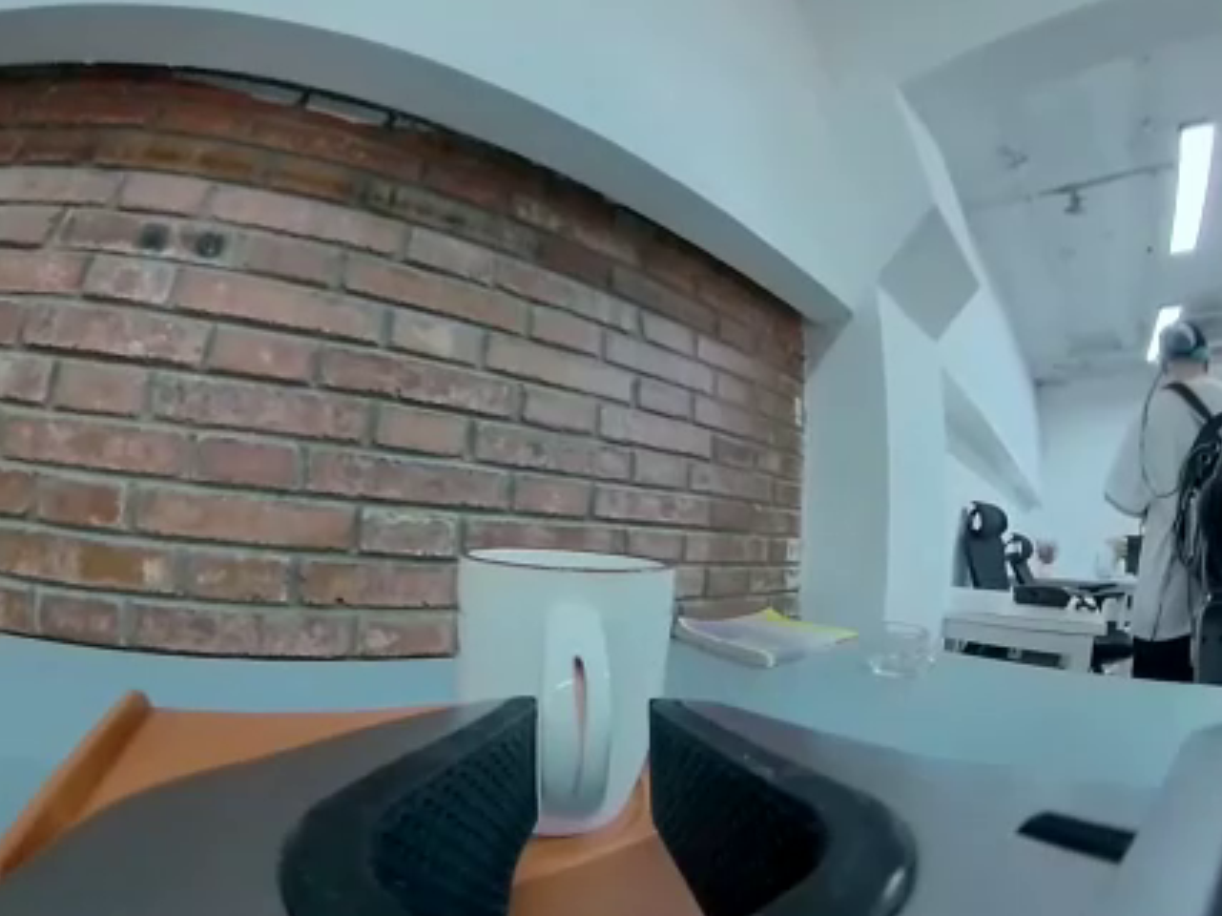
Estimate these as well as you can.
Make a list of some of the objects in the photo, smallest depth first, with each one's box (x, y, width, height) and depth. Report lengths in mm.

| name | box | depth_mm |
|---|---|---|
| clear glass cup | [864, 621, 75, 57] | 519 |
| black office chair | [959, 501, 51, 89] | 1557 |

